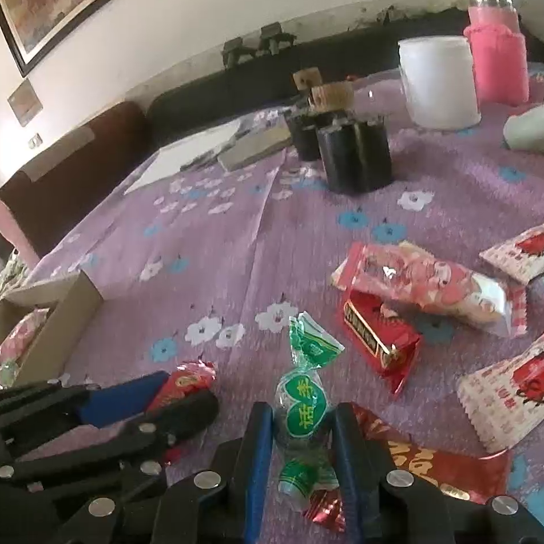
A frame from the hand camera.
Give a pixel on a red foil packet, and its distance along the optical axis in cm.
<433, 463>, 10.6 cm
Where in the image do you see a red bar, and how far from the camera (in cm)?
<379, 334>, 14.7 cm
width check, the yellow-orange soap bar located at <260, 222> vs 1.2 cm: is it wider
I'd need a view that shows the yellow-orange soap bar, and this one doesn't.
